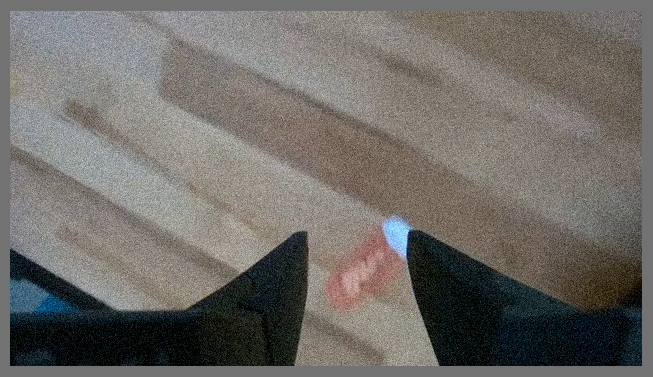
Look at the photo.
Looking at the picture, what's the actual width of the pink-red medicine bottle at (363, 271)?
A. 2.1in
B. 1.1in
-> B
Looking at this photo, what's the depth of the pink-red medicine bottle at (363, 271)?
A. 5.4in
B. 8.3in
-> B
